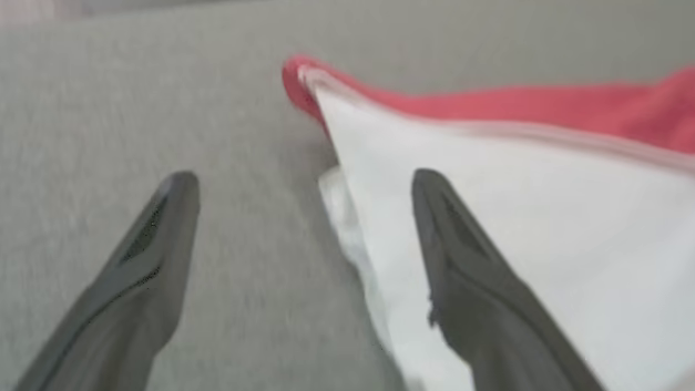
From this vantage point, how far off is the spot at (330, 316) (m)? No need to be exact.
0.16 m

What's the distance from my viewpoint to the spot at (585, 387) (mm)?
70 mm

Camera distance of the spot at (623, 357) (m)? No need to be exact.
0.16 m

